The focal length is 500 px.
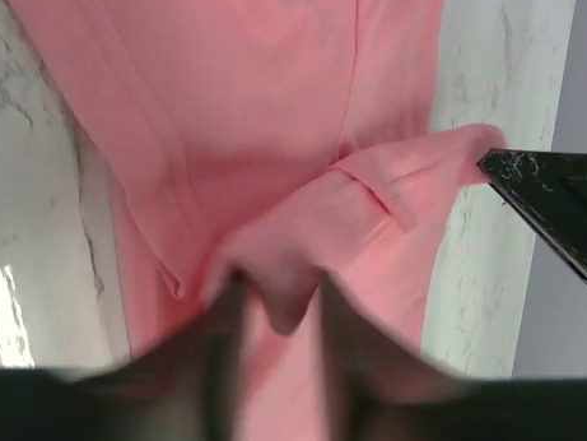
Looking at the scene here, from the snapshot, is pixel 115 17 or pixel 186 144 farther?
pixel 186 144

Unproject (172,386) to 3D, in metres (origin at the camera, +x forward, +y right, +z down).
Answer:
(0.065, -0.016, 0.022)

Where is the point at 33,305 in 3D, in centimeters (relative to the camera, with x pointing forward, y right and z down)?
(15.9, -8.4, 2.7)

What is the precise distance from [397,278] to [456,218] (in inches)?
4.35

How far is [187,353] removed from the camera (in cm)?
8.3

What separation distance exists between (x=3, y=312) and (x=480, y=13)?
0.334 meters

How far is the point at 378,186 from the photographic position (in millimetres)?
228

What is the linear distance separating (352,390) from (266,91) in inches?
6.39

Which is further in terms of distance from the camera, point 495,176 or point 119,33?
point 495,176

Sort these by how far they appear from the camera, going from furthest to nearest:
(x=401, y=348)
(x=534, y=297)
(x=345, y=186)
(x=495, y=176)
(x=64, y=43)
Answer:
(x=534, y=297)
(x=495, y=176)
(x=345, y=186)
(x=64, y=43)
(x=401, y=348)

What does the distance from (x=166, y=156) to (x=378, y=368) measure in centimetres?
12.6

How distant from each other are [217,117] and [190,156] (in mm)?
19

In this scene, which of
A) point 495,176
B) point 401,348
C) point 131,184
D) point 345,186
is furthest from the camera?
point 495,176

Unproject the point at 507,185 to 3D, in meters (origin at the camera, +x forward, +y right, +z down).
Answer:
(0.245, 0.105, -0.017)

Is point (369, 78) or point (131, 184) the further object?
point (369, 78)

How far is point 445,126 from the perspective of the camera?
34.0cm

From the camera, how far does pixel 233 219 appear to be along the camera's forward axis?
205 mm

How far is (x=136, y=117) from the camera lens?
0.554 ft

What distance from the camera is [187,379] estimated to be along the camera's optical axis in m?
0.070

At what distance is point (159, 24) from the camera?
0.548 ft

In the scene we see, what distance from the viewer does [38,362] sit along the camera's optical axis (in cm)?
16.5

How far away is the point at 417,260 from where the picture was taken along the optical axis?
320 millimetres

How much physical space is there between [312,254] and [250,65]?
79mm
